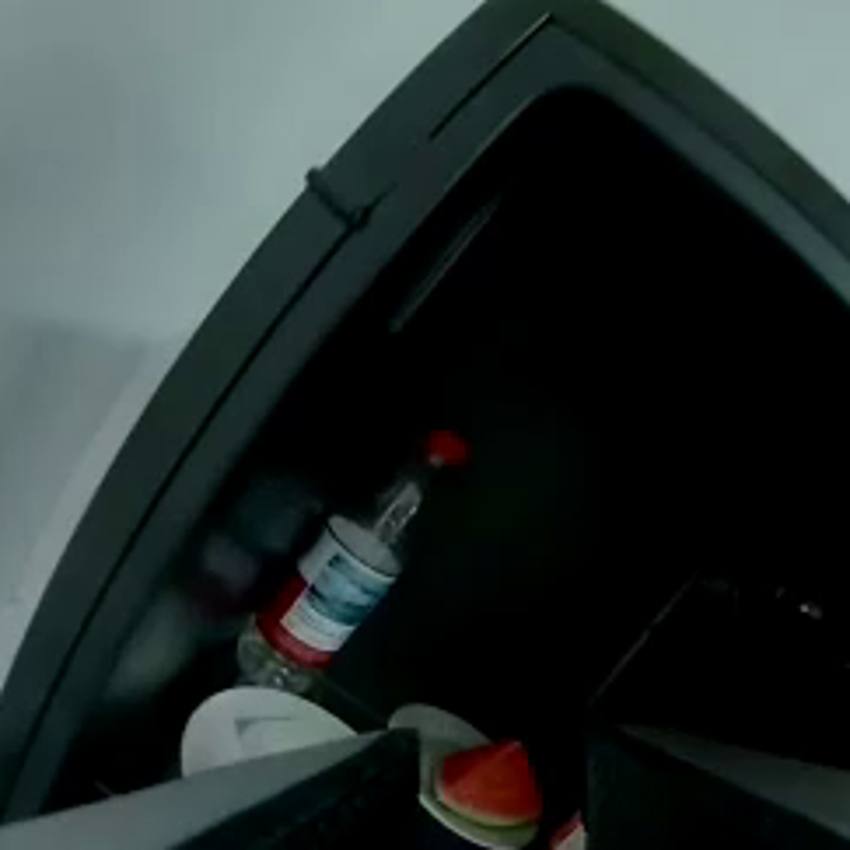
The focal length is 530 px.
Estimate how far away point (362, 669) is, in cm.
40.2
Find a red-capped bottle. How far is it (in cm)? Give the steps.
Position in the image: (351, 564)
Edges: (322, 534), (388, 586)
Apparent size = √((388 − 322)² + (586 − 534)²) = 84 px
Physical size ≈ 5.3 cm
Depth = focal length × physical size / apparent size = 530 × 5.3 / 84 = 33.4 cm
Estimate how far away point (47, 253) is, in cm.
31.7
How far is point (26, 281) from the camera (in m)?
0.315
